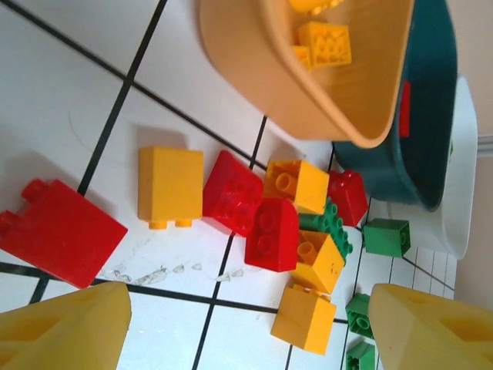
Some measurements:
Right or left: which way to slide the gripper toward the teal bowl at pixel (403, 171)? Reply in plain English. -> Should be right.
What vertical correction in the tool frame aligns the tool tip with the orange-yellow block at pixel (170, 173)? Reply in plain English. -> The orange-yellow block at pixel (170, 173) is 0.9 cm up.
What's the sideways correction so the jaws line up with the red block at pixel (60, 234)? Reply in plain English. -> About 7.7 cm left.
side-to-side offset of the orange-yellow block at pixel (170, 173) from fingertips
Reply in plain English. -> Approximately 4.0 cm left.
Measured only along the gripper's pointing direction, how far away from the fingertips is the orange-yellow block at pixel (170, 173)? Reply in plain English. -> 7.5 cm in the pointing direction.
